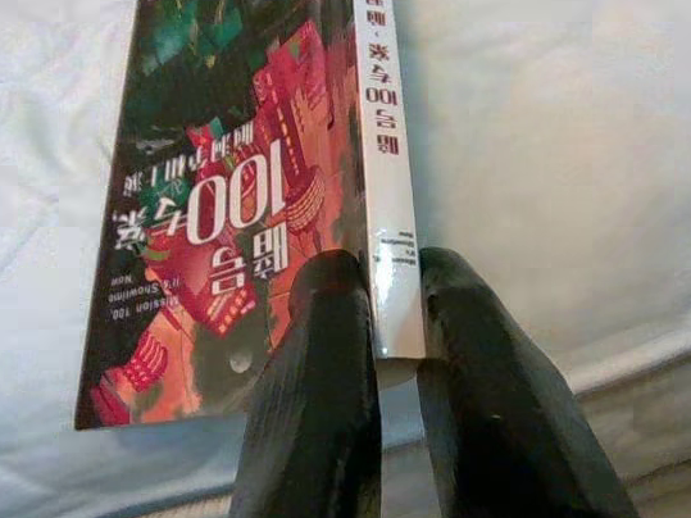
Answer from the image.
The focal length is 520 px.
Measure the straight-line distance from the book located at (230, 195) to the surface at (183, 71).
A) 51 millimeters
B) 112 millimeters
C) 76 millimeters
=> C
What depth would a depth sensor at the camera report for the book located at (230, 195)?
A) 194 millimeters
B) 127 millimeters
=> A
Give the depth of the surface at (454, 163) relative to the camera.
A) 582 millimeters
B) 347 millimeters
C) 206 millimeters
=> C
